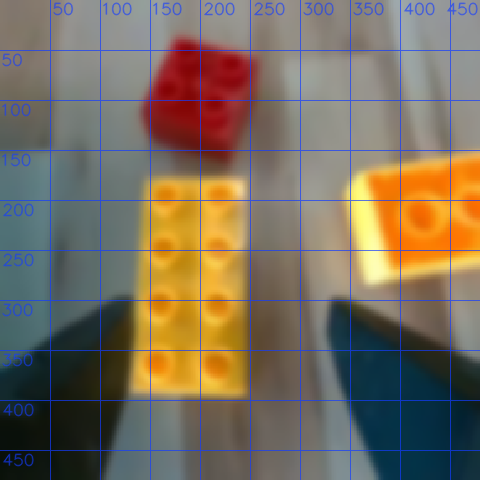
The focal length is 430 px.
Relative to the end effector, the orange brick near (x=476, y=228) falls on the right.
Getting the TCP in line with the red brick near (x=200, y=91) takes 1.0 cm left and 5.4 cm up.
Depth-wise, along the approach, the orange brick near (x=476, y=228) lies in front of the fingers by 2.0 cm.
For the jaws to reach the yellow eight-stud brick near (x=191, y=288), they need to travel 1.3 cm left, 0.1 cm up and 1.5 cm forward.
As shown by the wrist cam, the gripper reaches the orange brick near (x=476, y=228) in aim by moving up.
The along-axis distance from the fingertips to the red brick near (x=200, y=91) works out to 5.3 cm.
